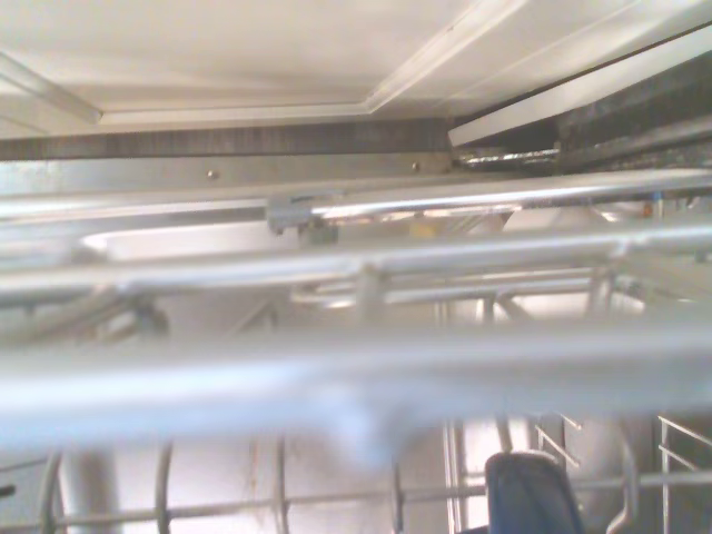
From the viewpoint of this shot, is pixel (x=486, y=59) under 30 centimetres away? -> no
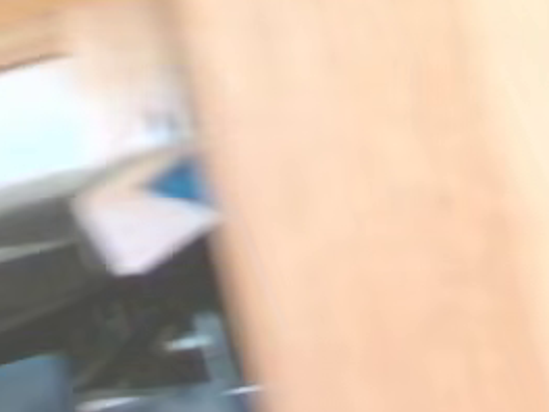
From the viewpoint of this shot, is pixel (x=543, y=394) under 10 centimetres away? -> no
